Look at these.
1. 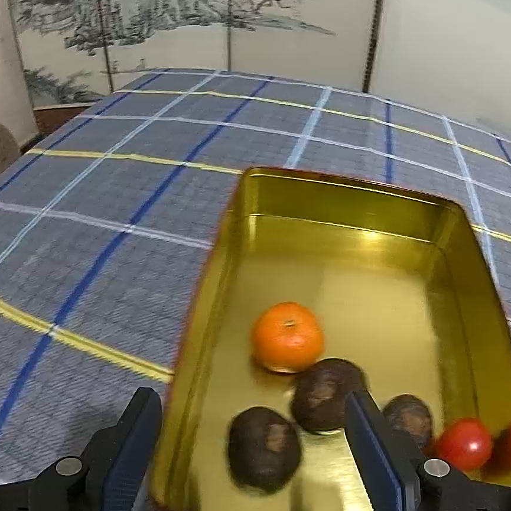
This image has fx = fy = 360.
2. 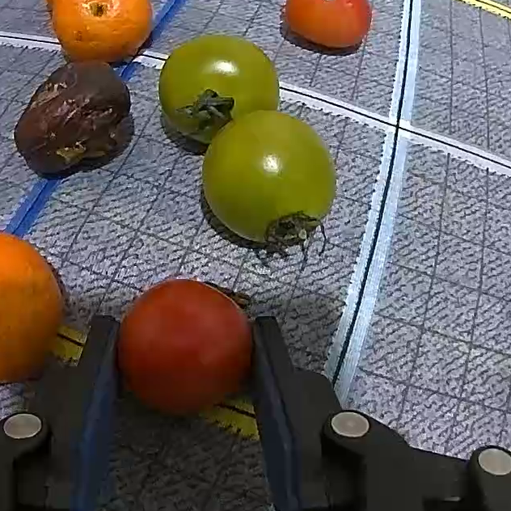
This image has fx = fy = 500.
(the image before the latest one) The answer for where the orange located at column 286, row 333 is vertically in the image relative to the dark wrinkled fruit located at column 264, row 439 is up.
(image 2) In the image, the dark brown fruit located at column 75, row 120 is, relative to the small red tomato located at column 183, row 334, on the left.
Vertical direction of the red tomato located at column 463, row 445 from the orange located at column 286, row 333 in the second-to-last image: down
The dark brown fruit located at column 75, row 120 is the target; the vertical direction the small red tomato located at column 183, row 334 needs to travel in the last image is up.
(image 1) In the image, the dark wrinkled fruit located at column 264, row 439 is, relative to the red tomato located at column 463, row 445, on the left.
